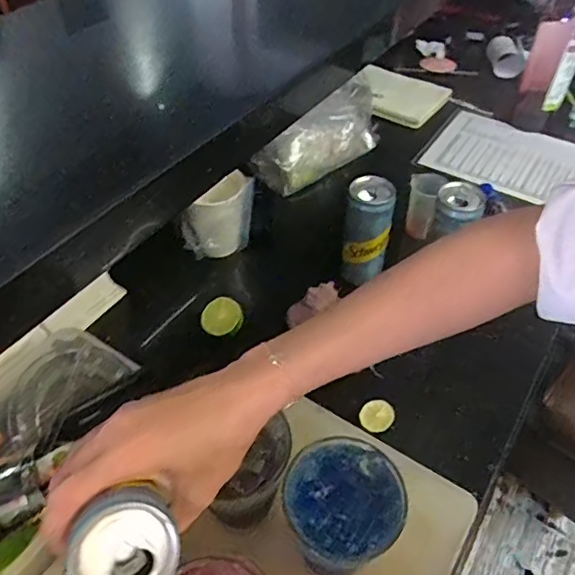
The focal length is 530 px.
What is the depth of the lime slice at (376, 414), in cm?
58.8
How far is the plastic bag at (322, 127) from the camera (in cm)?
89.0
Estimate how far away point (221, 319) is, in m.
0.650
